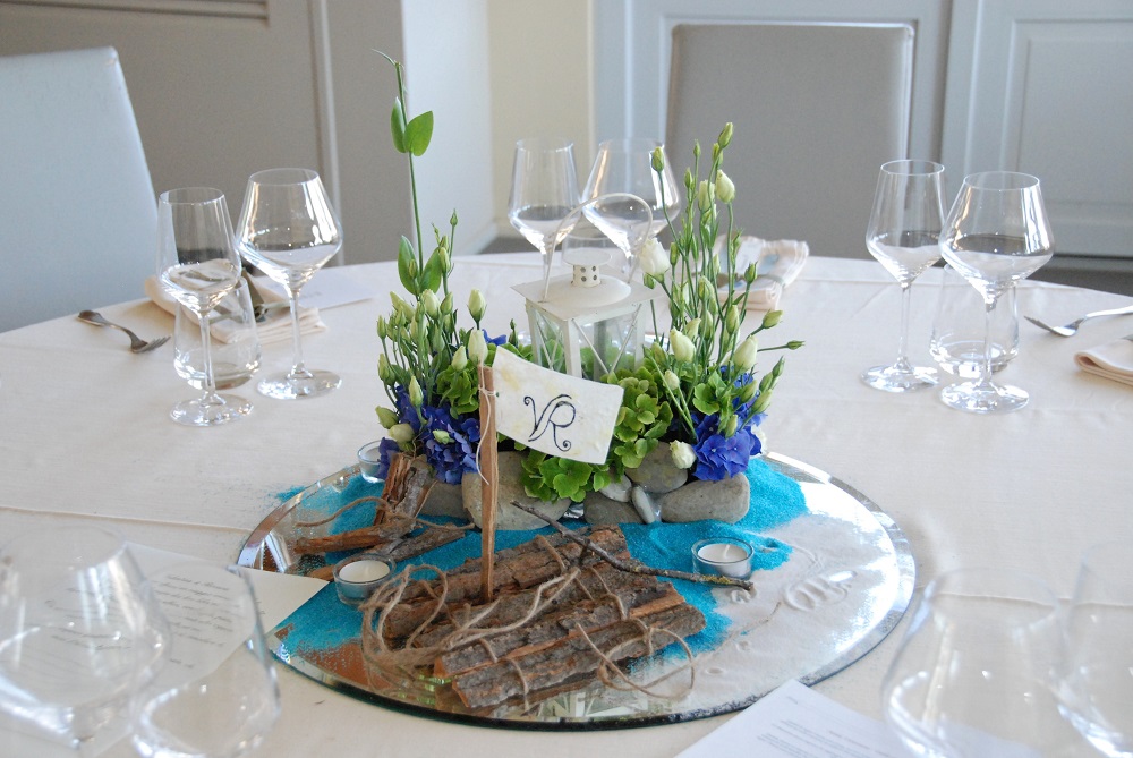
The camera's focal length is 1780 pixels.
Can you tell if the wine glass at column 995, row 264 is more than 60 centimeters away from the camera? Yes.
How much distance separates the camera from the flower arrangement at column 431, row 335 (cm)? 135
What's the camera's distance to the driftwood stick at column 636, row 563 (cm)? 124
